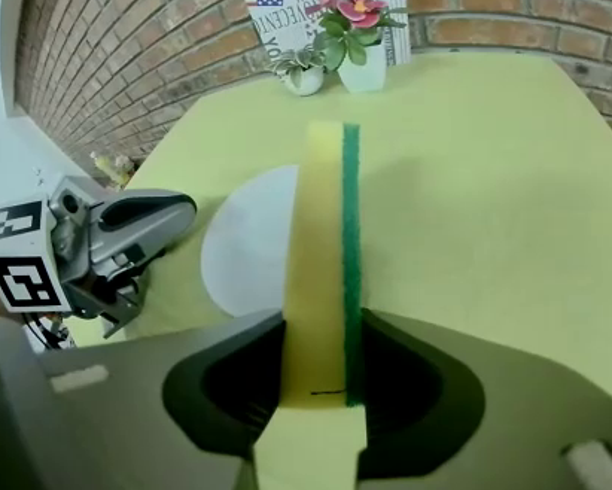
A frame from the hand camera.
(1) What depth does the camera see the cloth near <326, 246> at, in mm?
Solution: Estimated at 103 mm.
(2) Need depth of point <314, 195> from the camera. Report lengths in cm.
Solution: About 11.0 cm from the camera.
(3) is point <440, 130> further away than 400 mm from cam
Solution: no
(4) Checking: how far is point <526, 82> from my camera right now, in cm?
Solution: Close to 16.7 cm.
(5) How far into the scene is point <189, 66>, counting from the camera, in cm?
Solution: It's 42.7 cm away.
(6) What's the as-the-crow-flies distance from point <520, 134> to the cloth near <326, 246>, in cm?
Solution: Approximately 23.8 cm.
